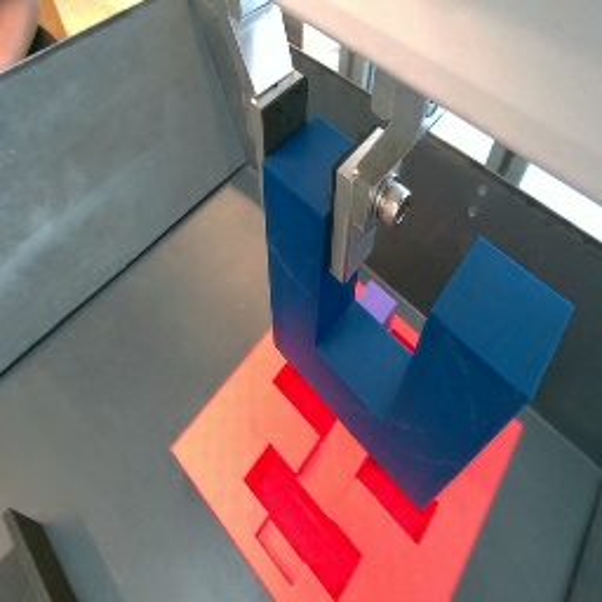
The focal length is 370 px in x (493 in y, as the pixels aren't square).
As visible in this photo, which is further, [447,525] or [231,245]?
[231,245]

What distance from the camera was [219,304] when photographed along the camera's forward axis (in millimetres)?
460

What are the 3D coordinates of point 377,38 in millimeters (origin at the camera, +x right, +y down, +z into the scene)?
(17, -40, 75)

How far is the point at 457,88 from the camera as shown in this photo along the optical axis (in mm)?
68

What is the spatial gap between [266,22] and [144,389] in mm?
357

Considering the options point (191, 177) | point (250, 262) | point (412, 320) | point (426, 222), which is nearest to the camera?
point (426, 222)

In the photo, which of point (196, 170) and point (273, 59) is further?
point (196, 170)

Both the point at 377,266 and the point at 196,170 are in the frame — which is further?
the point at 196,170

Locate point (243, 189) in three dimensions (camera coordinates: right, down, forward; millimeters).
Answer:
(-77, -126, 551)

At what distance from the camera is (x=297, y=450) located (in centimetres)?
32.8

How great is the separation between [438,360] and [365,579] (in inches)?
8.79

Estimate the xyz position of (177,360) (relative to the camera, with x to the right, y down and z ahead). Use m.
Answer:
(-0.135, 0.053, 0.425)

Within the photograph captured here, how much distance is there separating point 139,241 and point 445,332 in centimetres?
46.4

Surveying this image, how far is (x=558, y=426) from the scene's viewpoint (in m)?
0.388

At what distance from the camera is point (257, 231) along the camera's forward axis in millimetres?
514

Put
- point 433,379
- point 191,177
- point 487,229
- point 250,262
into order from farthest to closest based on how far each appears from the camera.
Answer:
point 191,177
point 250,262
point 487,229
point 433,379

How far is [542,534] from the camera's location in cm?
34.7

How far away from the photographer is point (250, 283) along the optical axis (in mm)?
474

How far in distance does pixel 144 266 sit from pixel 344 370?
0.387m

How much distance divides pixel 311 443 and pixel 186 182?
1.123 feet

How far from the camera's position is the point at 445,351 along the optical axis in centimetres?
11.1

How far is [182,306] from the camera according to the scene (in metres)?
0.458

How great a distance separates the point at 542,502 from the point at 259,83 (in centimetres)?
40.3
